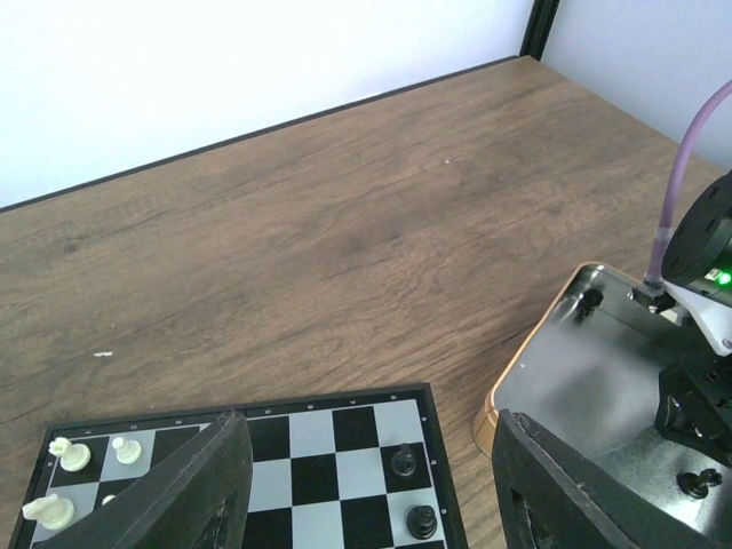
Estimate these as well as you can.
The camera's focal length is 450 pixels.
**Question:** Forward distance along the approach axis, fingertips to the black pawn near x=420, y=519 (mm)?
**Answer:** 123 millimetres

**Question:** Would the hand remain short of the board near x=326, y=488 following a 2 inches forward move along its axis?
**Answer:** yes

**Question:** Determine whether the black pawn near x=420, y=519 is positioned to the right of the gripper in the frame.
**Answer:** yes

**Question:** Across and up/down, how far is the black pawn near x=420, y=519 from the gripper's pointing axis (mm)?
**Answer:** right 31 millimetres, down 190 millimetres

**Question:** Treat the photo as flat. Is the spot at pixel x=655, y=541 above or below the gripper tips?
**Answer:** below

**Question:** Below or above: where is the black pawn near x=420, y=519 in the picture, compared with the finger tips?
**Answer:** below

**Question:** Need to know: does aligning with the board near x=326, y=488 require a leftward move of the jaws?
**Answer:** yes

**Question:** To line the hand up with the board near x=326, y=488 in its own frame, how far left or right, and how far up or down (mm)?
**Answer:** left 30 millimetres, down 183 millimetres

